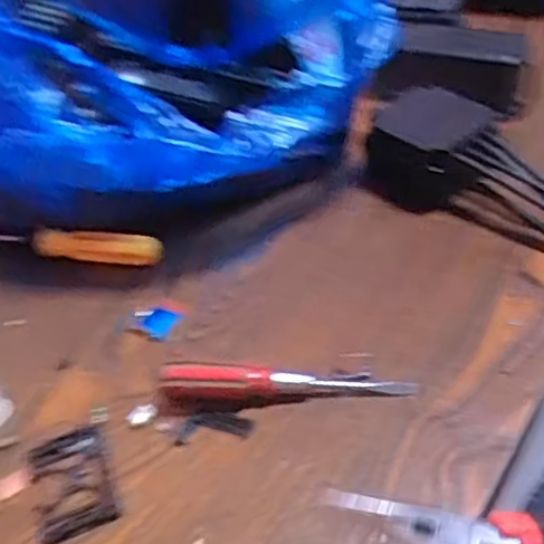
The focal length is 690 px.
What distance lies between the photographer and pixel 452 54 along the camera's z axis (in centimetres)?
56.6

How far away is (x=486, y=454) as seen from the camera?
1.124 feet

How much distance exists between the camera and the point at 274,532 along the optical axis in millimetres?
329

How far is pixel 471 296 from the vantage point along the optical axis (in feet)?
1.399

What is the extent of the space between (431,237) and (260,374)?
168 millimetres

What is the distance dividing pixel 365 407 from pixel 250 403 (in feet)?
0.213

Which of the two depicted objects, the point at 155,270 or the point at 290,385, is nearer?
the point at 290,385

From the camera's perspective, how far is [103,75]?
47.8cm

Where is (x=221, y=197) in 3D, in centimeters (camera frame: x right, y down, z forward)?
(-3.5, -5.3, 51.4)

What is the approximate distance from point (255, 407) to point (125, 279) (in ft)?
0.500

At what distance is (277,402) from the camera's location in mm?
384

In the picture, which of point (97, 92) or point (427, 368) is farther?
point (97, 92)

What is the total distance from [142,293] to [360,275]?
14.5 centimetres

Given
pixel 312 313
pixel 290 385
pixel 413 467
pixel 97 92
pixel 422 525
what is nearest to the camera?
pixel 422 525

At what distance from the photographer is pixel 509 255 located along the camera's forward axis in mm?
444

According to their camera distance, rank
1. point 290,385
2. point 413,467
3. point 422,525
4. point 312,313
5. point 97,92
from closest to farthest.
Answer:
point 422,525 → point 413,467 → point 290,385 → point 312,313 → point 97,92

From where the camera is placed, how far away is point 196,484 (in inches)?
13.94

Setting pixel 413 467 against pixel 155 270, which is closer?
pixel 413 467

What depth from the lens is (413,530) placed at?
0.255 m

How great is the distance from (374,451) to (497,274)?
0.152 m

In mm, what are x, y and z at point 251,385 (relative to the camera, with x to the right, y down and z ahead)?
(-11, 64, 383)

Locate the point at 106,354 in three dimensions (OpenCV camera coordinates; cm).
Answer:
(-10.2, 5.2, 43.8)

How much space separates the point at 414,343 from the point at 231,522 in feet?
0.505
